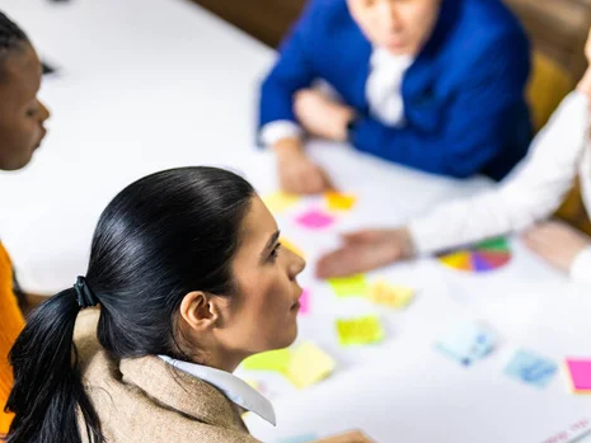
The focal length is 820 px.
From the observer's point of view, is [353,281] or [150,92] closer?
[353,281]

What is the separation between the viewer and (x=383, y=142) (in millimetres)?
1848

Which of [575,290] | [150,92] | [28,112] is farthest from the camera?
[150,92]

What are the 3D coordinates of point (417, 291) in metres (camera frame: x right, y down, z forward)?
(0.23, 0.13, 1.52)

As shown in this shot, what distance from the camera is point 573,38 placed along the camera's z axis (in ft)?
12.0

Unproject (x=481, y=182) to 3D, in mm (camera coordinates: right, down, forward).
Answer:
(415, -88, 1828)

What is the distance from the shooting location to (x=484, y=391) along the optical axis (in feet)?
4.31

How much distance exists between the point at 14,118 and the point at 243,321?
50cm

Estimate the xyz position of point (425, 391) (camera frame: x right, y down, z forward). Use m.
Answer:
(0.21, 0.27, 1.32)

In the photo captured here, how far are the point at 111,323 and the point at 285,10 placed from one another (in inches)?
142

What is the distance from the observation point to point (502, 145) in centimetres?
186

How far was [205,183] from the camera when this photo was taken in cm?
97

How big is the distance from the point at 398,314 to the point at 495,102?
0.63 m

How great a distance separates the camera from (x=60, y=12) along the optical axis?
2535 mm

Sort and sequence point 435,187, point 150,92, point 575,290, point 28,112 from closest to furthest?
point 28,112
point 575,290
point 435,187
point 150,92

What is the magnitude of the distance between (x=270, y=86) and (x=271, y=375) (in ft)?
2.98

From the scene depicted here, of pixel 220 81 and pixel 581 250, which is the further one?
pixel 220 81

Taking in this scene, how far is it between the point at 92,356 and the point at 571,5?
328cm

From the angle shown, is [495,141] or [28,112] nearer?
[28,112]

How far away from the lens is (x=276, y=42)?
4.04 metres

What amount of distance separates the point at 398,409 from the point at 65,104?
4.06ft

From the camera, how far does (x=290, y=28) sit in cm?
416

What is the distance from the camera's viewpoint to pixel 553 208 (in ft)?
5.57
